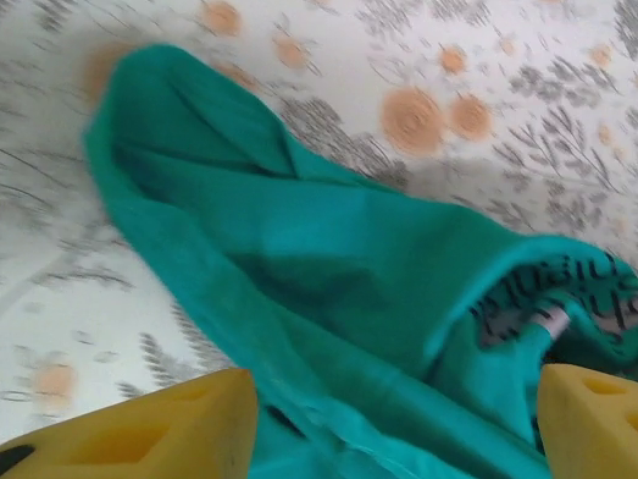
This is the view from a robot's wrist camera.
left/right shift for the teal fabric at [361, 297]: Left: 1.5 centimeters
remaining stroke from the gripper tips to the teal fabric at [361, 297]: 11.1 centimeters
